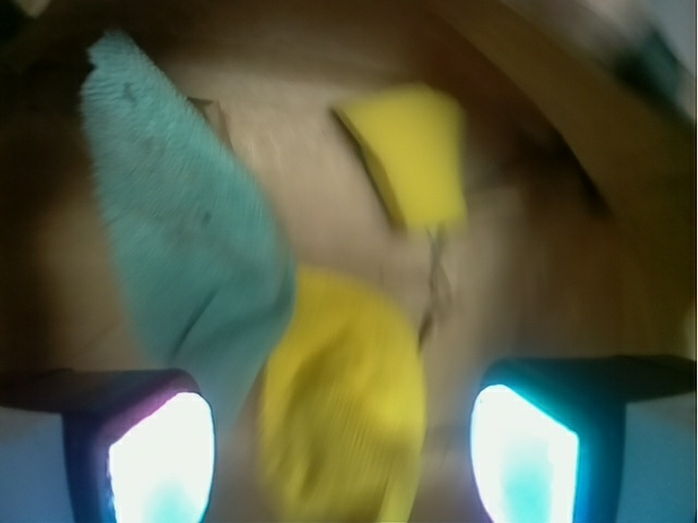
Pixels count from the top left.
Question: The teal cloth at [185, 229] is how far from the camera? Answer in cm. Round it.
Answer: 13 cm

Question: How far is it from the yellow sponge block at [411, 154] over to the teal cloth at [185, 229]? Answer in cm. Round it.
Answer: 9 cm

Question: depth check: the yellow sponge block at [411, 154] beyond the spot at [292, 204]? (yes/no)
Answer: no

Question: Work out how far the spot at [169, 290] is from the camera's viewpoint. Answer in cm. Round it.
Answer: 14 cm

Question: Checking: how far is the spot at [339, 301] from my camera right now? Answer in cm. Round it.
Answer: 16 cm

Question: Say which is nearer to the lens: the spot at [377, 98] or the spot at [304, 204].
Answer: the spot at [377, 98]

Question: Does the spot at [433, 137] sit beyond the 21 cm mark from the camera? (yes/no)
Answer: no

